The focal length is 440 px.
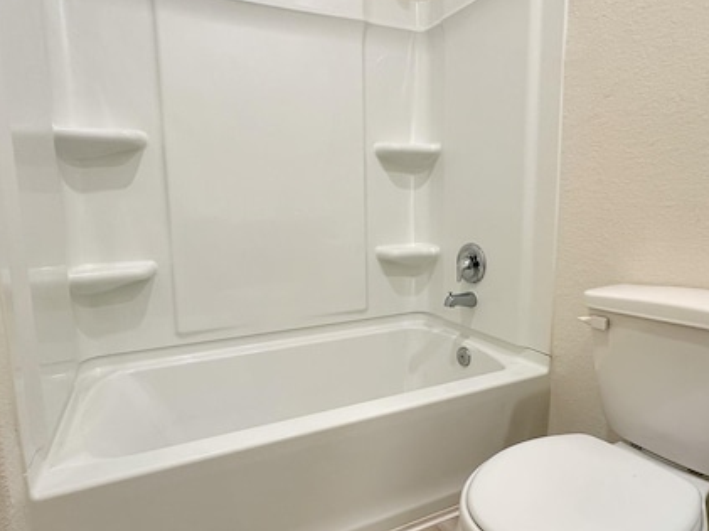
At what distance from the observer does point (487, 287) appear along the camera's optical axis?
5.22 ft

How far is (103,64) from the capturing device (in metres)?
1.36

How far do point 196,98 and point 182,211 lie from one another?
384 millimetres

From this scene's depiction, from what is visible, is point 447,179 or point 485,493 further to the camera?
point 447,179

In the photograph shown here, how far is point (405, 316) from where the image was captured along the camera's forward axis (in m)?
1.93

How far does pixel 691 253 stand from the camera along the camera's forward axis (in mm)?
1021

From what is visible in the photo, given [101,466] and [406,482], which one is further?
[406,482]

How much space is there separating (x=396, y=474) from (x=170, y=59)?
57.1 inches

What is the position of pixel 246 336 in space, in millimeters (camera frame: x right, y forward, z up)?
(-408, 1652, -266)

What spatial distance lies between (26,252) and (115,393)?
617mm

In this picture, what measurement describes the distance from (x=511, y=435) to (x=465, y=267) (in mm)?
596

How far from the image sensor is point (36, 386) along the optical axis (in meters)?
0.90

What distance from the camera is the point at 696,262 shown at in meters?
1.01

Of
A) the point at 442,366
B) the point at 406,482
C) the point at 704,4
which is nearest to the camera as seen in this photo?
the point at 704,4

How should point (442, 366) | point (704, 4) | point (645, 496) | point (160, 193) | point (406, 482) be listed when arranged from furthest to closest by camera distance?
point (442, 366) > point (160, 193) > point (406, 482) > point (704, 4) > point (645, 496)

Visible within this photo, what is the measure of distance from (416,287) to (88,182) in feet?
4.28

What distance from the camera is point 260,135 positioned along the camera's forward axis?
1.58 meters

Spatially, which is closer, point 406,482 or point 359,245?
point 406,482

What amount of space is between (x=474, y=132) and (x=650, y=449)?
3.64 ft

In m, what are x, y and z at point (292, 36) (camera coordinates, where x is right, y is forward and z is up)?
(-0.23, 1.59, 0.84)

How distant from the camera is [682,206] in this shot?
103cm

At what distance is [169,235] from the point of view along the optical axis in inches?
59.0

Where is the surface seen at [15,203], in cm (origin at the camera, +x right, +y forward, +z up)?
(-66, 85, 12)
